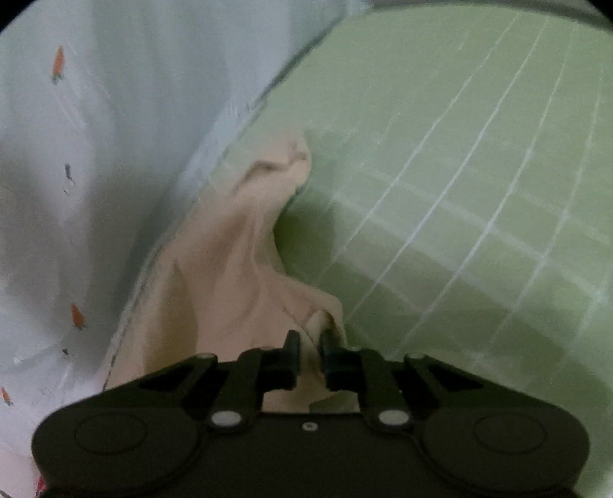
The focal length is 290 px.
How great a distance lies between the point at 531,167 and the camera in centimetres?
13.5

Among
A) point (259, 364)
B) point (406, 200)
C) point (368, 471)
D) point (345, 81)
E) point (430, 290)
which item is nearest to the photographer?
point (368, 471)

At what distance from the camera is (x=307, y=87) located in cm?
33.9

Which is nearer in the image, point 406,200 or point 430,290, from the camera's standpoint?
point 430,290

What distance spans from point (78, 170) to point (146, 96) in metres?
0.171

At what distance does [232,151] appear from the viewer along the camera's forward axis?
0.384 meters

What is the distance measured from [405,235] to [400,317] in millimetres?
56

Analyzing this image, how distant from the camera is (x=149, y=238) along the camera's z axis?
1.549ft

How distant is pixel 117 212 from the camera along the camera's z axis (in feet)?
1.366

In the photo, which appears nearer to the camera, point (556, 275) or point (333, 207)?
point (556, 275)

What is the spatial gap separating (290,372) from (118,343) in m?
0.475

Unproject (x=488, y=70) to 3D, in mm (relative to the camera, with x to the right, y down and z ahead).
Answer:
(164, -187, 174)

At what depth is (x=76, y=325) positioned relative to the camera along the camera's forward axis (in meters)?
0.443

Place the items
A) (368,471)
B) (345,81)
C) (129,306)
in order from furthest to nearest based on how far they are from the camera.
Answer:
(129,306)
(345,81)
(368,471)

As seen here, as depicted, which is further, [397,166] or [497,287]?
[397,166]

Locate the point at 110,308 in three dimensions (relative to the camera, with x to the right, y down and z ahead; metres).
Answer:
(-0.415, 0.074, 0.478)

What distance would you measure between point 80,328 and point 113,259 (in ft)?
0.603

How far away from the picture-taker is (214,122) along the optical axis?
445 mm

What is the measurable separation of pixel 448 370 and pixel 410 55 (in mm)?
333

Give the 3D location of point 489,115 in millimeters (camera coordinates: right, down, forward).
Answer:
(140, -123, 166)

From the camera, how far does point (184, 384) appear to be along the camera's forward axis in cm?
6.9

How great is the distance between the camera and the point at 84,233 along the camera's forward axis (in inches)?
15.40

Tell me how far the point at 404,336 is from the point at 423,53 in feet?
0.996
